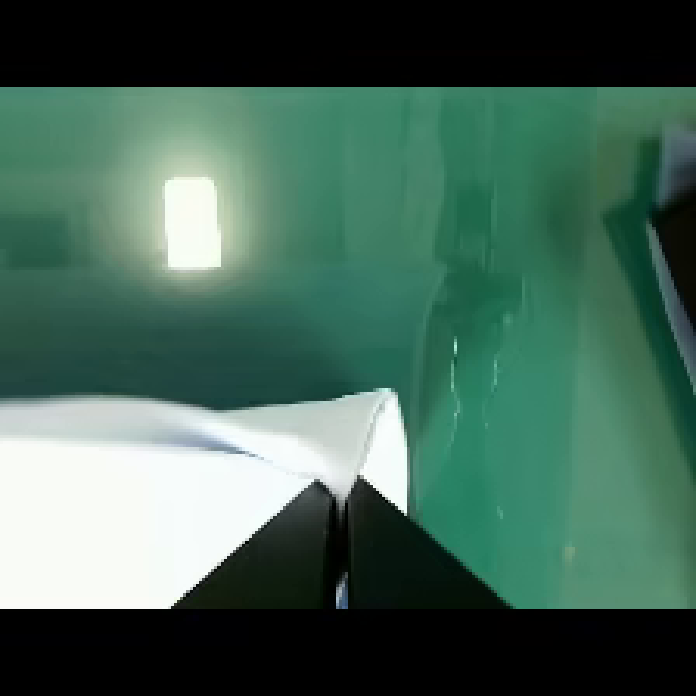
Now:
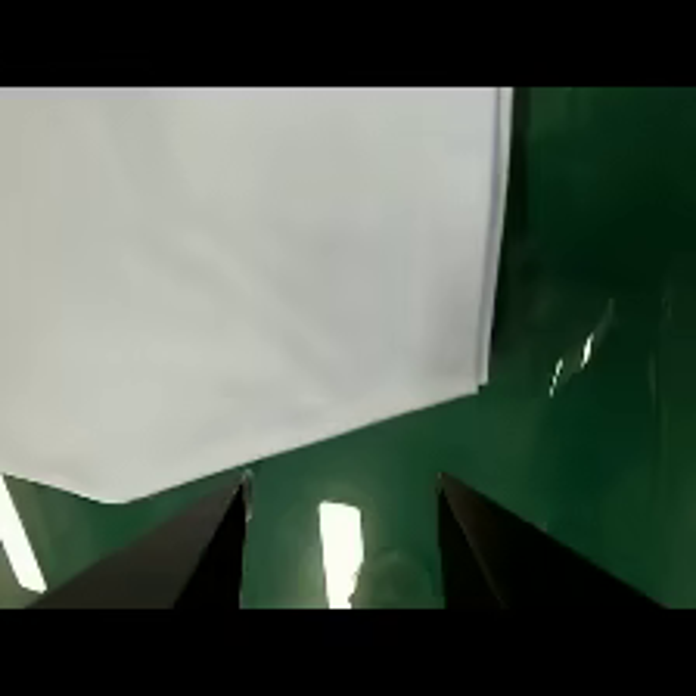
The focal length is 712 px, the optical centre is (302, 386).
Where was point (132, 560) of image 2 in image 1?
on the gripper
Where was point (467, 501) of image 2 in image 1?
on the gripper
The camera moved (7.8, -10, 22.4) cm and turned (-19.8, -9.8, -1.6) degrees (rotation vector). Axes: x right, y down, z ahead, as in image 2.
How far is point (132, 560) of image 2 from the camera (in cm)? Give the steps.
Same point in image 1: it moves with the camera, so can't triangulate
Depth by eye ≈ 11.9 cm
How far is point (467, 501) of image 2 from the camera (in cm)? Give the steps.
Same point in image 1: it moves with the camera, so can't triangulate
Depth by eye ≈ 14.4 cm
